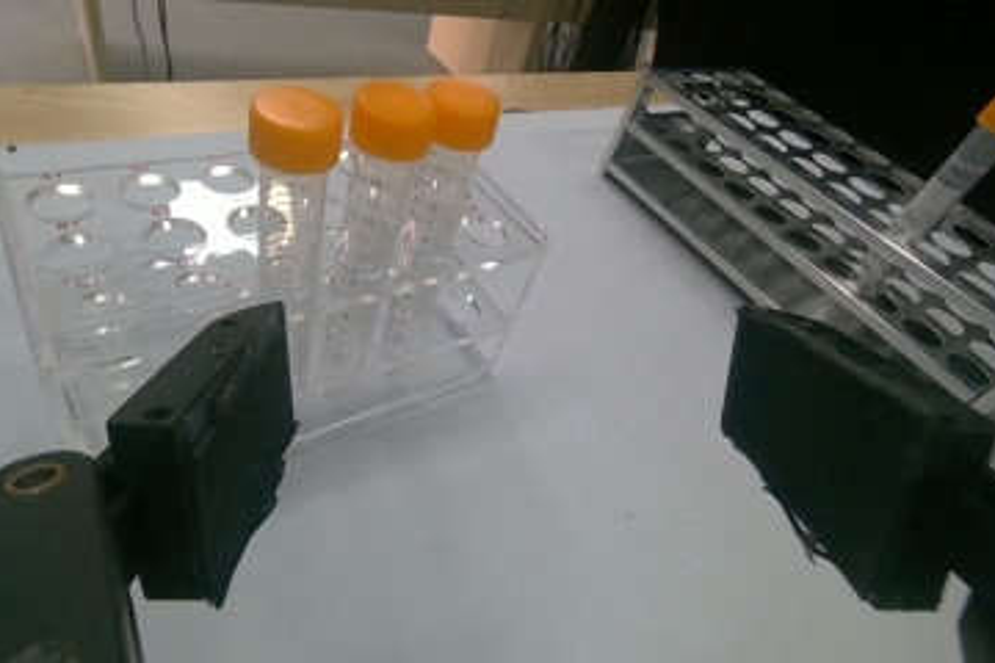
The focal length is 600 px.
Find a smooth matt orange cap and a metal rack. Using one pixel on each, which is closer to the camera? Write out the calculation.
Smooth matt orange cap: at (465, 103), depth ≈ 15.6 cm
Metal rack: at (686, 158), depth ≈ 35.3 cm
Compare the depths: 15.6 < 35.3
Closer: smooth matt orange cap
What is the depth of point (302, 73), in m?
1.89
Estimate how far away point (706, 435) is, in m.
0.26
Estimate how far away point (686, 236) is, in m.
0.36
